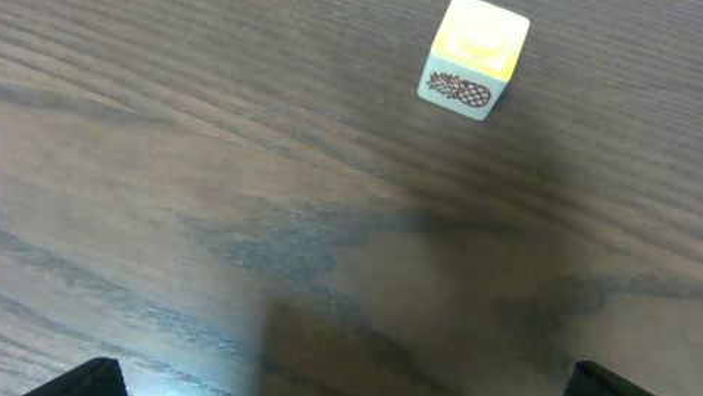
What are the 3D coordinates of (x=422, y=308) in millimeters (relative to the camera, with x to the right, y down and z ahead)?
(26, 40, 172)

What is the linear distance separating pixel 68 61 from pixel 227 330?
132mm

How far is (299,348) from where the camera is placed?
165mm

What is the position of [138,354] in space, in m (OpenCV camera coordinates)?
(-0.074, 0.054, 0.162)

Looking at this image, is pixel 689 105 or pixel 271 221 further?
pixel 689 105

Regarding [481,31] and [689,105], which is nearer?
[481,31]

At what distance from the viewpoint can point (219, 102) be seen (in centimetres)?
19.4

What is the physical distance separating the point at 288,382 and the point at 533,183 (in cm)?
11.9

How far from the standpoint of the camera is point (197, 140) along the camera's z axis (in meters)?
0.19

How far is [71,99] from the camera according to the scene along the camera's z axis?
0.629 feet

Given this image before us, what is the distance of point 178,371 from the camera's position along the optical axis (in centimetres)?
16.1

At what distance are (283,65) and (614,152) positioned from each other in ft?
0.46

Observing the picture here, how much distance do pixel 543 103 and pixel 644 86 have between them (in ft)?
0.15

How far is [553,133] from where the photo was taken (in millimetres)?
197

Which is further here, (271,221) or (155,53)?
(155,53)

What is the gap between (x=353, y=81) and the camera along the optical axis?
20.0 cm

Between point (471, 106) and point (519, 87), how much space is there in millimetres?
29

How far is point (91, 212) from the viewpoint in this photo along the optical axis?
177 millimetres

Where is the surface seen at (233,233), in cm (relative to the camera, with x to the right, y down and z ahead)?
(-4.4, 1.3, 17.7)

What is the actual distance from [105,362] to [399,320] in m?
0.10

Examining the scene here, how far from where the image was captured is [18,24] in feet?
0.66
